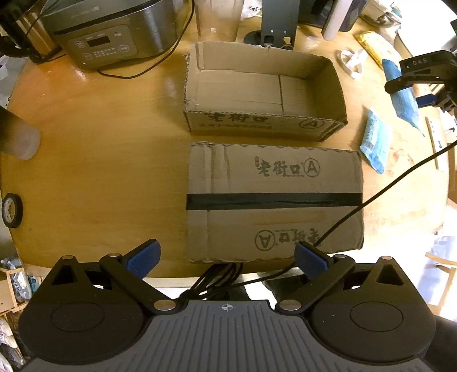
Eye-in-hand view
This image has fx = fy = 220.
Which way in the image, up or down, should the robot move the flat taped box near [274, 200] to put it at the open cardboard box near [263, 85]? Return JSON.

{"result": "up"}

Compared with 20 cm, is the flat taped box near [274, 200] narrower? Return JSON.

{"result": true}

